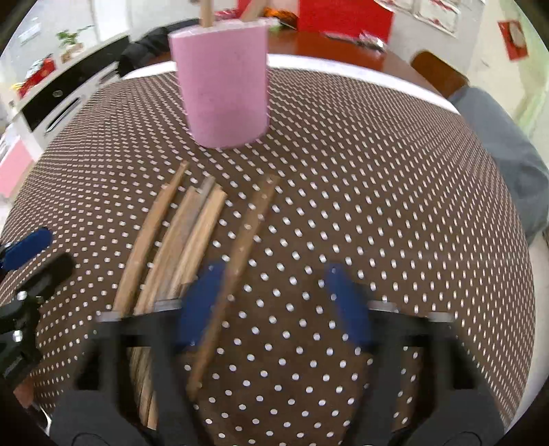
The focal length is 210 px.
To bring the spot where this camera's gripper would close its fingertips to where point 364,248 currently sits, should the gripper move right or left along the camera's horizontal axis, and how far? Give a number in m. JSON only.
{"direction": "right", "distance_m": 0.057}

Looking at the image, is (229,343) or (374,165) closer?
(229,343)

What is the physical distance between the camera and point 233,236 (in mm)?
133

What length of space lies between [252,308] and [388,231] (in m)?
0.105

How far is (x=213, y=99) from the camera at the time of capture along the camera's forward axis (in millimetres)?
128

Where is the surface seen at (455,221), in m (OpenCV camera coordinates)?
(0.163, 0.009, 0.141)

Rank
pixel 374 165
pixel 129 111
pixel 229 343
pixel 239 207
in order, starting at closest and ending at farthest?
pixel 229 343
pixel 239 207
pixel 374 165
pixel 129 111

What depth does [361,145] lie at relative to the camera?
0.608ft

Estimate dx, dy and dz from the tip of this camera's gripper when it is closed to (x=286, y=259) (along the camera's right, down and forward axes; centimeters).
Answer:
(0.5, -0.8, -0.4)

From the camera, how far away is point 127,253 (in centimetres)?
12.3

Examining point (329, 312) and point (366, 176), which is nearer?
point (329, 312)

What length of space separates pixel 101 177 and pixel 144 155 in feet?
0.182

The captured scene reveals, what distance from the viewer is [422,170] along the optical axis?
17.1 centimetres

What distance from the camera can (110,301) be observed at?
10.2cm

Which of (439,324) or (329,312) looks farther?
(329,312)

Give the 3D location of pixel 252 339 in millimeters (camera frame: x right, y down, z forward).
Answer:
(-12, 69, 99)

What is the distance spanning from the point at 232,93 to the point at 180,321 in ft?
0.458

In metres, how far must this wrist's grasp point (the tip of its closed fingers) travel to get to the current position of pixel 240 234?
0.033

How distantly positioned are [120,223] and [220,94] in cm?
12.5

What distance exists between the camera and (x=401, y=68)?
1.375ft

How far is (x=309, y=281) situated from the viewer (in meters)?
0.118

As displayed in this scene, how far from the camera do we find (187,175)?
16.1 centimetres

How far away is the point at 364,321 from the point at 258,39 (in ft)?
0.560

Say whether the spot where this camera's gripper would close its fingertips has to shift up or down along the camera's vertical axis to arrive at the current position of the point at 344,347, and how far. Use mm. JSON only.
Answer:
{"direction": "down", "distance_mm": 39}

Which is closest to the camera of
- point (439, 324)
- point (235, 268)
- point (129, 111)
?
point (439, 324)

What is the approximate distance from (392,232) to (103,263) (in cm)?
21.5

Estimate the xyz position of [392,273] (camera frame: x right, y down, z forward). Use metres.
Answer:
(0.076, 0.041, 0.119)
